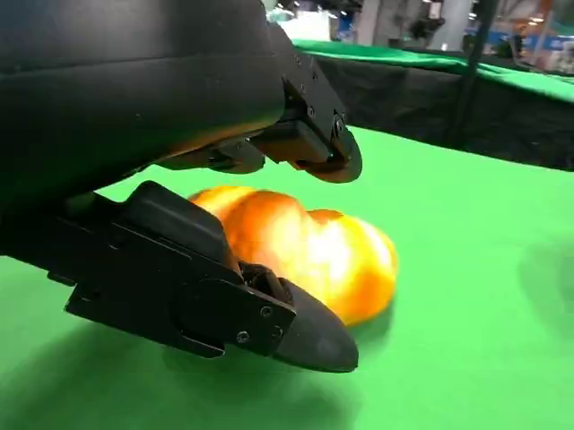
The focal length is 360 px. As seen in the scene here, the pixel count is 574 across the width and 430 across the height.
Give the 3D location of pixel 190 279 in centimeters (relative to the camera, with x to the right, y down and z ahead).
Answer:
(-2.4, 1.5, 8.3)

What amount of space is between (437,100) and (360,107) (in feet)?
0.59

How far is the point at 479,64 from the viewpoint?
0.74m

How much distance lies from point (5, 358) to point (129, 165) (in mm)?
112

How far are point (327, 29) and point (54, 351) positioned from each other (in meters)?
1.44

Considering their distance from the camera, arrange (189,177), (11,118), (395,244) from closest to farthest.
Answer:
1. (11,118)
2. (395,244)
3. (189,177)

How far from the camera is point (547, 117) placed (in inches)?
27.89

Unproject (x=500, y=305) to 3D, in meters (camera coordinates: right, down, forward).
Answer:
(0.106, 0.046, 0.178)

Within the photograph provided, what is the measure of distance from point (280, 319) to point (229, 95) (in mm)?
56

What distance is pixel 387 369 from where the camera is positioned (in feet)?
0.45

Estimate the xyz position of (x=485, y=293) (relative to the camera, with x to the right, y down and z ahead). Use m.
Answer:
(0.103, 0.041, 0.187)

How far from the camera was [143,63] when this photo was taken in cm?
6.1

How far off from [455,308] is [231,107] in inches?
5.97

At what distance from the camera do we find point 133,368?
0.414 ft

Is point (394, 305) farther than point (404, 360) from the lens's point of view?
Yes

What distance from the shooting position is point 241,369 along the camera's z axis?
0.13m

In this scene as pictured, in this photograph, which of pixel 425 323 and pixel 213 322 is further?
pixel 425 323

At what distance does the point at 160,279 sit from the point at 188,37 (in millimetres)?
52

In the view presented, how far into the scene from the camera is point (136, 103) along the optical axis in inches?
2.37

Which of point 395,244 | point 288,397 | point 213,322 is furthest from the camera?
point 395,244

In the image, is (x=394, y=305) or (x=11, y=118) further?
(x=394, y=305)

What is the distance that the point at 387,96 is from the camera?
839mm

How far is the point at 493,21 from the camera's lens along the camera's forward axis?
28.07 inches
